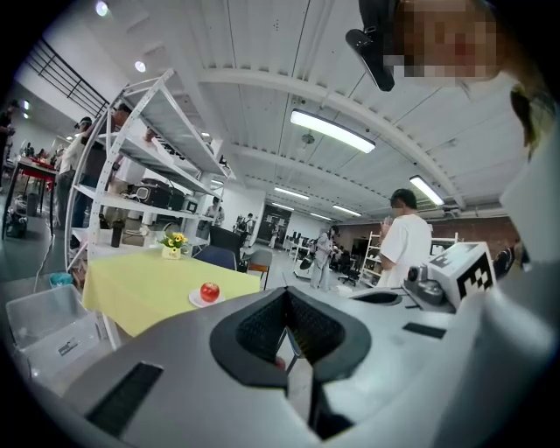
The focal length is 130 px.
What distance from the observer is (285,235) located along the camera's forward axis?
5450mm

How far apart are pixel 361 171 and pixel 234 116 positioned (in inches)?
114.69

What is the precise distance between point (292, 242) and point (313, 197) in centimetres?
198.0

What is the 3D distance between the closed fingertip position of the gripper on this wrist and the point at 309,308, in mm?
33

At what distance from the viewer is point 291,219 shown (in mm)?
5367

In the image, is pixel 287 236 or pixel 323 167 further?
pixel 287 236

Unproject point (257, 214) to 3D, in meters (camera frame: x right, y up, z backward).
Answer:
(-1.019, 0.353, -5.487)

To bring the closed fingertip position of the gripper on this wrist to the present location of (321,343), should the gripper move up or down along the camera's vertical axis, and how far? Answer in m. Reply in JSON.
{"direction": "down", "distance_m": 0.021}

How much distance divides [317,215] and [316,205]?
433mm

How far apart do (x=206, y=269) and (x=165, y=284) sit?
1.089 ft

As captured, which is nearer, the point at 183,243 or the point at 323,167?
the point at 183,243

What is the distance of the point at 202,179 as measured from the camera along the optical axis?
235.3 centimetres

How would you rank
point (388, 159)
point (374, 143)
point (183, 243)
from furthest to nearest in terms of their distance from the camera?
point (388, 159)
point (374, 143)
point (183, 243)

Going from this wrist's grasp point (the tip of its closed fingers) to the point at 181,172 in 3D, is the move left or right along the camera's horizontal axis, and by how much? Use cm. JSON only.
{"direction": "left", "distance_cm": 102.7}

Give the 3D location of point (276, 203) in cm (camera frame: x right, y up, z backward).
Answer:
(-20.6, 81.4, -538.8)

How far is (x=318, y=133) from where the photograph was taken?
201.2cm

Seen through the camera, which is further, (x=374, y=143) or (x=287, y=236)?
(x=287, y=236)

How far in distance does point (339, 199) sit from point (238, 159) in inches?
146.73

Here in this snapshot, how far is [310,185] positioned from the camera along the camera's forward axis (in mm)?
4252

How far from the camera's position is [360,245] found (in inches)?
184.55

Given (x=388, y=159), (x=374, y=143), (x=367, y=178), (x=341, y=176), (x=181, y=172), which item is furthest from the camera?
(x=341, y=176)

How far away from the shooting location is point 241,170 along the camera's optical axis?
175.33 inches

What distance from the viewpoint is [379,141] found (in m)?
1.659

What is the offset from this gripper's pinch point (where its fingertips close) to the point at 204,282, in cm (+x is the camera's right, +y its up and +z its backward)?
(-43.3, -27.1, -52.0)

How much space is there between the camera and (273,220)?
5486 millimetres

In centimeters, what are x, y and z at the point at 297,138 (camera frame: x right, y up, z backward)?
(29.4, 164.8, -231.2)

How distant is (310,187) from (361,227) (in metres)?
2.594
